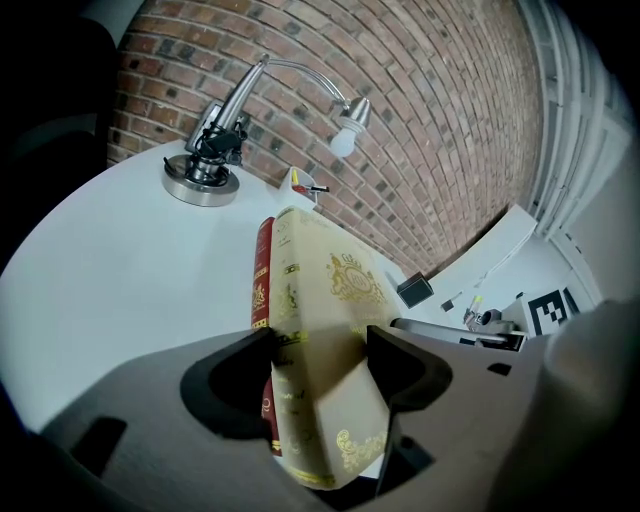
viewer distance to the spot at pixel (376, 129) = 0.367 meters
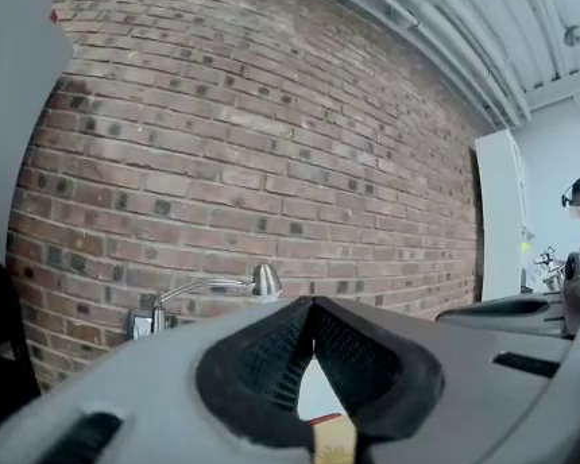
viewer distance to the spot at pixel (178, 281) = 0.478 meters
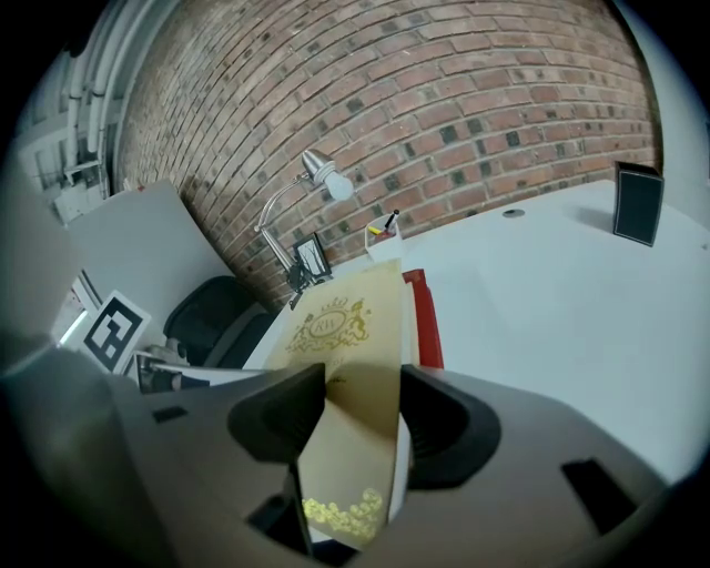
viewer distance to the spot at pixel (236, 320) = 0.556 meters
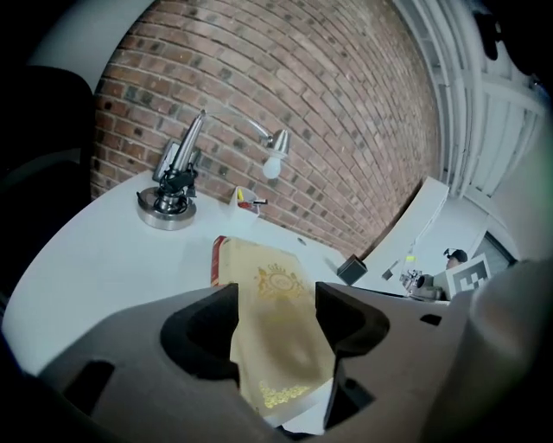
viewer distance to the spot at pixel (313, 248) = 0.664 meters
